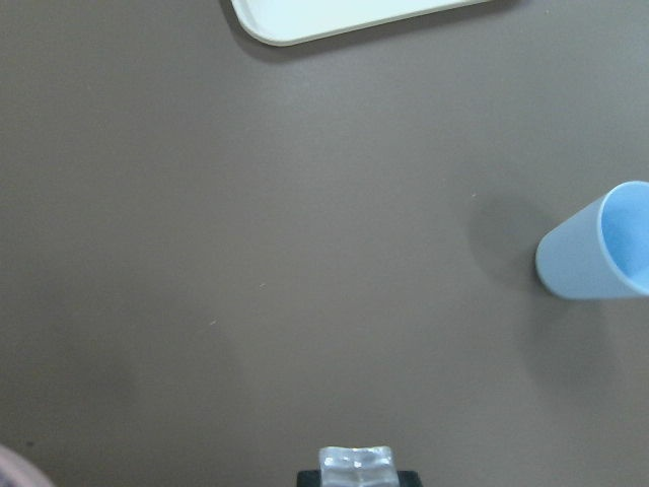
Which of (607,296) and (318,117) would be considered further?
(318,117)

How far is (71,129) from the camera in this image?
1.101ft

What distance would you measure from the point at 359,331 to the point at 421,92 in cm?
20.9

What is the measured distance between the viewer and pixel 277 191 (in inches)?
13.95

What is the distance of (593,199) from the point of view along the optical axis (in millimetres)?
409

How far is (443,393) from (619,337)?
0.526 ft

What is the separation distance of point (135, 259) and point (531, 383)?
303mm

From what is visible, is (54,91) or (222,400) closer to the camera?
(222,400)

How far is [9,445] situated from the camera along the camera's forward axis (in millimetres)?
281

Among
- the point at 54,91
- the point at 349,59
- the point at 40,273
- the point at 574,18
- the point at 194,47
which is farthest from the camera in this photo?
the point at 574,18

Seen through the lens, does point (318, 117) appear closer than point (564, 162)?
Yes

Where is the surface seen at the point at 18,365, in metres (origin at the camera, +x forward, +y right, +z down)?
(0.293, -0.191, 0.074)

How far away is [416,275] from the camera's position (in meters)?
0.359

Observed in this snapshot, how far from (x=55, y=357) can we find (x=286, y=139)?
0.719ft

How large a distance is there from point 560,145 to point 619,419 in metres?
0.230

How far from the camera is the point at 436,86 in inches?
15.98

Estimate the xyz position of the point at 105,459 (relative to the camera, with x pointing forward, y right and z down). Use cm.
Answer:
(29.0, -13.5, 13.1)

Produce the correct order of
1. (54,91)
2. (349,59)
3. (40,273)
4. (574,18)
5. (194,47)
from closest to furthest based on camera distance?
(40,273), (54,91), (194,47), (349,59), (574,18)

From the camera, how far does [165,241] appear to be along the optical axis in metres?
0.329

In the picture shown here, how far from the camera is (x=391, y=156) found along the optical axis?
0.380 m

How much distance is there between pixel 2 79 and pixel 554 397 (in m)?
0.467

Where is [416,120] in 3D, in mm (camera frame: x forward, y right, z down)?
(394, 76, -105)

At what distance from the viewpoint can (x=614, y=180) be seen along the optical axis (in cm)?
41.9
